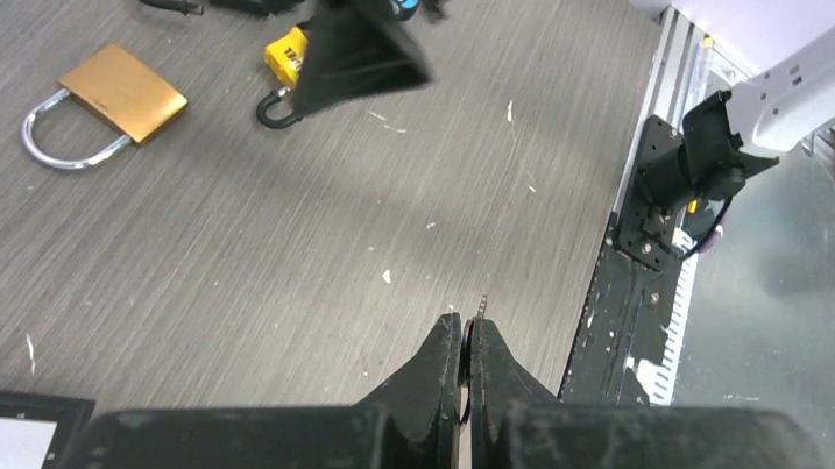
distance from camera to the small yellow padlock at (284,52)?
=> 42 centimeters
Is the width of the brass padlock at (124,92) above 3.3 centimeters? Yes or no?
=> yes
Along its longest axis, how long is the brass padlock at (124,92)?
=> 10 centimeters
